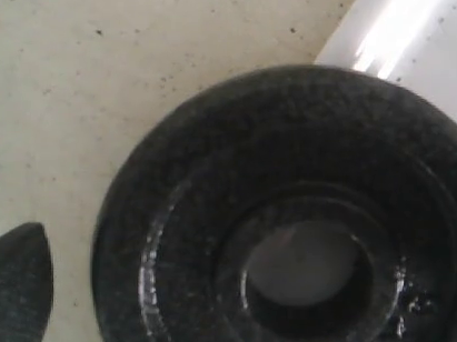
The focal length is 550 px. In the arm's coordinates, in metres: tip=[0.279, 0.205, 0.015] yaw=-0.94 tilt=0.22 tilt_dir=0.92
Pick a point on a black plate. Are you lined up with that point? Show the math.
Black plate: pixel (300, 252)
Where the gripper would land: (285, 248)
Error right in the picture ~ 0.003 m
Error up in the picture ~ -0.002 m
Picture right, in the arm's axes = (cos(yaw), sin(yaw)) = (cos(-0.94), sin(-0.94)) = (0.590, -0.808)
Picture up, in the arm's axes = (-sin(yaw), cos(yaw)) = (0.808, 0.590)
Move = error right * picture right + error up * picture up = 0.003 * (0.590, -0.808) + (-0.002) * (0.808, 0.590) = (0.000, -0.004) m
New position = tip + move = (0.279, 0.205) + (0.000, -0.004) = (0.279, 0.201) m
Length of the move = sqrt(0.000**2 + (-0.004)**2) = 0.004 m
Lined up (within 0.02 m)? 0.004 < 0.02, so yes
